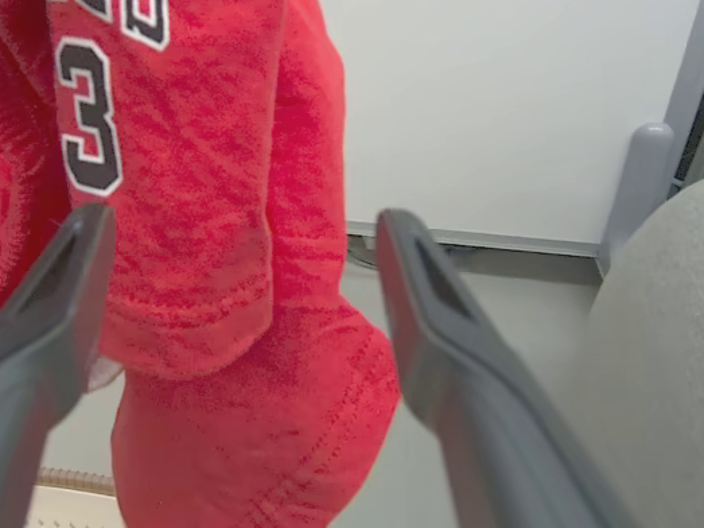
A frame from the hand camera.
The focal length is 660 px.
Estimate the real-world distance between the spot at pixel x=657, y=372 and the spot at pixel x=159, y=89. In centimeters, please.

38.0 centimeters

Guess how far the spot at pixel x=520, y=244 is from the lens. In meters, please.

0.843 meters

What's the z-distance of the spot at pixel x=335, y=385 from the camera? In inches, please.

6.6 inches

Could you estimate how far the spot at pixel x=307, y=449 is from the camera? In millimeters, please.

174 millimeters

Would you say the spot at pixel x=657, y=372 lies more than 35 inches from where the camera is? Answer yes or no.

No

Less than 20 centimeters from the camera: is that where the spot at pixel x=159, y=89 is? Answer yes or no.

Yes

